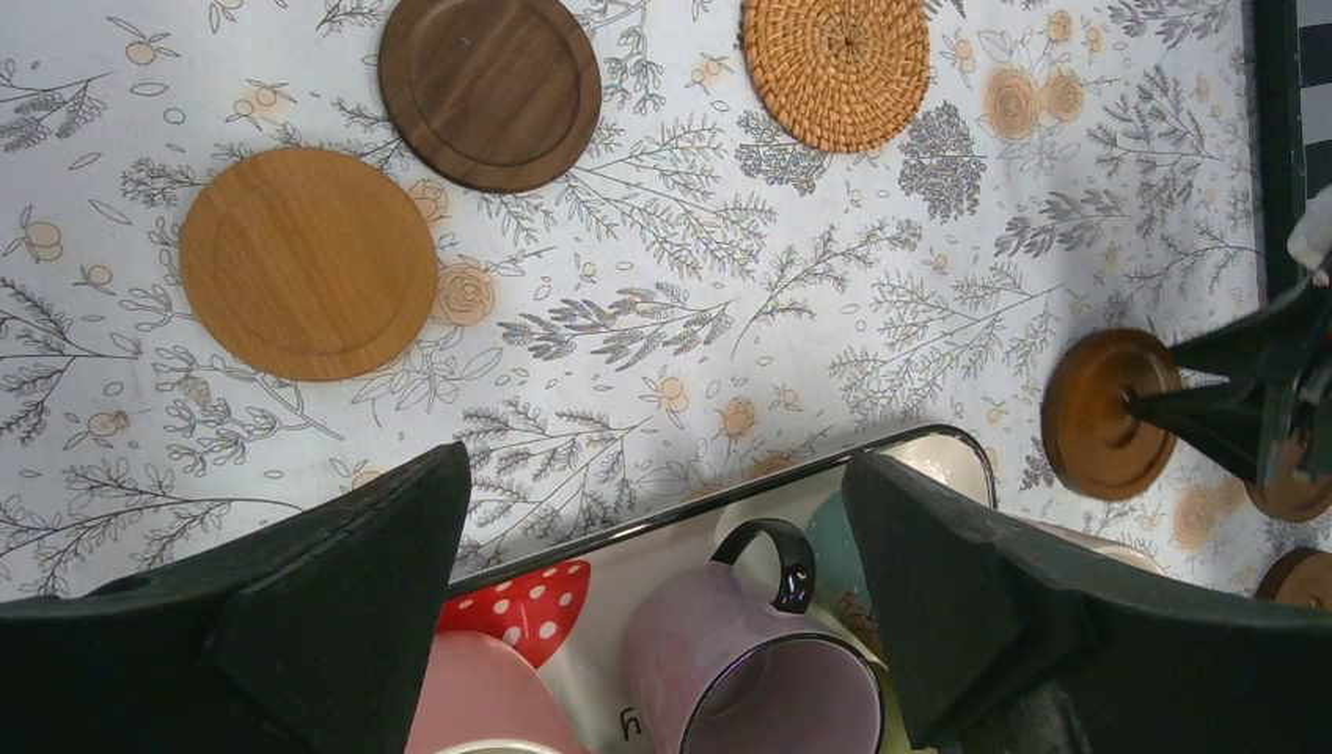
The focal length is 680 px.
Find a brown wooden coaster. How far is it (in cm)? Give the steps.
Pixel: (307, 247)
Edges: (308, 150), (308, 379)
Span in pixels = 379 − 150 = 229 px
True span ≈ 8.8 cm
Depth = focal length × true span / span in pixels = 680 × 8.8 / 229 = 26.1 cm
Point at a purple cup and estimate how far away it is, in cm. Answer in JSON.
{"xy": [751, 682], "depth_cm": 33.1}
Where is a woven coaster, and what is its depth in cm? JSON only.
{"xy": [834, 51], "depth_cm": 33.1}
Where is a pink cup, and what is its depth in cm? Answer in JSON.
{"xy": [487, 707], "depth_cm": 22.0}
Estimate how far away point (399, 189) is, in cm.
26.9
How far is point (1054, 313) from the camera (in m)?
0.40
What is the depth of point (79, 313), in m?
0.24
